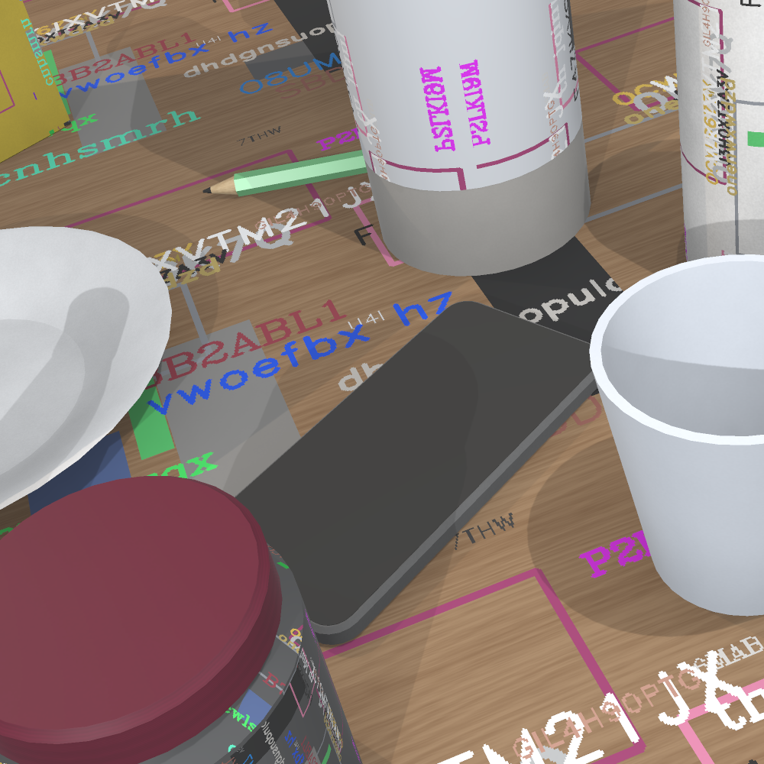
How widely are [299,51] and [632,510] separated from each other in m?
0.379

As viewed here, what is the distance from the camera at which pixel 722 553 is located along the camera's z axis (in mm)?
338

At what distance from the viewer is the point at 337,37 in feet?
1.545

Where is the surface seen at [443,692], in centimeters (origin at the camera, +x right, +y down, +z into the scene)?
(1.7, 8.7, 36.0)

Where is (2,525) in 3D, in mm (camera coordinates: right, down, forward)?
(-132, 50, 448)

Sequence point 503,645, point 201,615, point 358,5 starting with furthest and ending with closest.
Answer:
point 358,5
point 503,645
point 201,615

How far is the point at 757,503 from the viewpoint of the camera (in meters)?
0.318

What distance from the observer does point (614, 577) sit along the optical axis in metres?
0.379

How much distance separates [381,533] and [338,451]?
0.042m

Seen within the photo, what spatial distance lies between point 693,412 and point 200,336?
21.1cm

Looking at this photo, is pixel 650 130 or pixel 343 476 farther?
pixel 650 130

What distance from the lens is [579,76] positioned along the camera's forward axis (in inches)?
23.82

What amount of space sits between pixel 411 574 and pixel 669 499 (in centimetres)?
9.2

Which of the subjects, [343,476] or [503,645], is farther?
[343,476]

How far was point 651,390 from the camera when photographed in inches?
14.48

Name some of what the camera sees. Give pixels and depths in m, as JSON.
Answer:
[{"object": "phone", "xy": [413, 458], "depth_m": 0.421}]

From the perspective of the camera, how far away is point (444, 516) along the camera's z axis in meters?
0.399

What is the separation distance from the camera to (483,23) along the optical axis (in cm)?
43.6
